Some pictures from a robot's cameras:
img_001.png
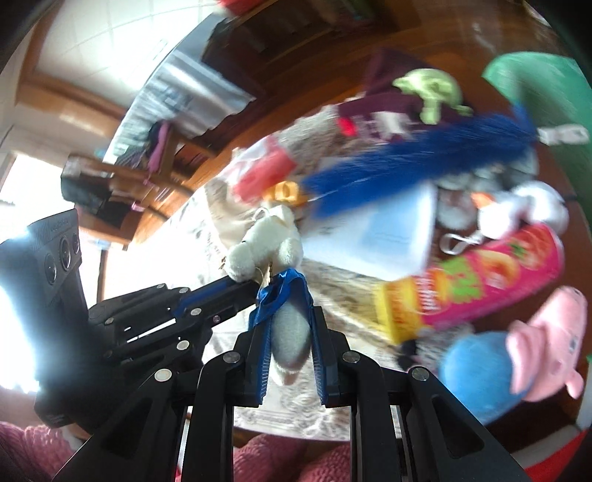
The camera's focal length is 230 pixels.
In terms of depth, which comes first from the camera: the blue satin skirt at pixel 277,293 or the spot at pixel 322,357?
The spot at pixel 322,357
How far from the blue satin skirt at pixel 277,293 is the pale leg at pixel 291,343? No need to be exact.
27 millimeters
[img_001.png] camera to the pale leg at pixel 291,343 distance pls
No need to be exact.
97 millimeters
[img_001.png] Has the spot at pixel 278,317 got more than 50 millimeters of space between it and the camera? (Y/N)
Y
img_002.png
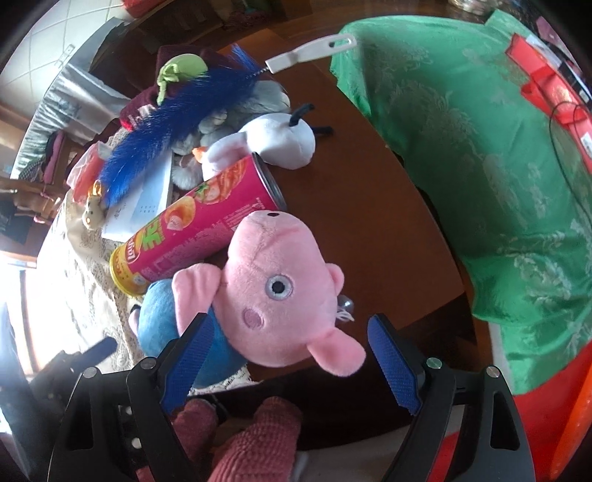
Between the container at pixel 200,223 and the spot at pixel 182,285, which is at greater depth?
The container at pixel 200,223
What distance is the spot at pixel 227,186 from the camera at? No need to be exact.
176 millimeters
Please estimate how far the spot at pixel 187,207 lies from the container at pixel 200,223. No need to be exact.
21 millimeters
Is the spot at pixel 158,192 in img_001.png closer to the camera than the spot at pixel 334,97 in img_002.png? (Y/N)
N
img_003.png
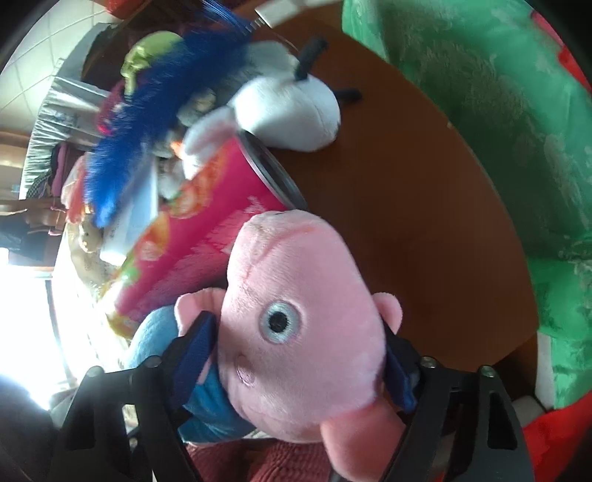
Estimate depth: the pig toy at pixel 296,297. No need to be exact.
84 millimeters
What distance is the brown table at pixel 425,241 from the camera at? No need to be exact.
129 millimeters
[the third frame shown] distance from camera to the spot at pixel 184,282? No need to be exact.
137 millimeters
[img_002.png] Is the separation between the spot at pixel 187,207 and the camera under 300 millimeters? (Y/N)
Y
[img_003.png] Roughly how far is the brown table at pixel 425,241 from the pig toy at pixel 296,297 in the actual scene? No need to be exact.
99 millimeters
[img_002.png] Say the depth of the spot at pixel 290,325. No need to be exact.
138 millimeters
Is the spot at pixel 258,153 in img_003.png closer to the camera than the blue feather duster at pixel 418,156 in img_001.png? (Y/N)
Y
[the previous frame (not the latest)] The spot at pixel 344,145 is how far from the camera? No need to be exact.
226 millimeters
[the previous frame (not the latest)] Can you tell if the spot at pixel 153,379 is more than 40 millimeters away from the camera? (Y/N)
Y
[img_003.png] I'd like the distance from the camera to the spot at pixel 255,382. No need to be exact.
83 millimeters
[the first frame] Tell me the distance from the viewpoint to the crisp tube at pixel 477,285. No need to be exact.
149 millimeters
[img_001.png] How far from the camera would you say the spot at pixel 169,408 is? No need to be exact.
52 millimeters
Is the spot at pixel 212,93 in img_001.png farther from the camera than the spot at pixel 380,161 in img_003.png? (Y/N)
Y
